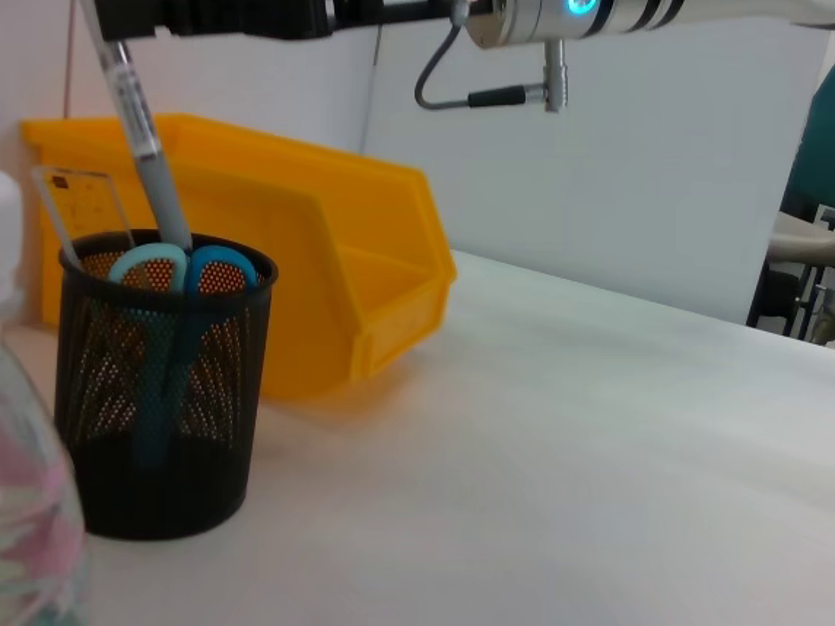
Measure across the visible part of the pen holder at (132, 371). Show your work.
Physical size ≈ 10.5 cm
Opposite edges: (160, 538), (168, 273)
Size in pixels = sqrt((168 - 160)^2 + (538 - 273)^2) = 265 px
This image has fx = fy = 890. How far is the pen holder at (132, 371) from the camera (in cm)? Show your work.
Distance from the camera = focal length * physical size / size in pixels = 890 * 10.5 / 265 = 35.3 cm
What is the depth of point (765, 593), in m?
0.392
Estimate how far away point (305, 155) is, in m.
0.577
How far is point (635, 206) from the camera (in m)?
0.833
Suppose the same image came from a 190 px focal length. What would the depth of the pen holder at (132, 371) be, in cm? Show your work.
Distance from the camera = focal length * physical size / size in pixels = 190 * 10.5 / 265 = 7.5 cm
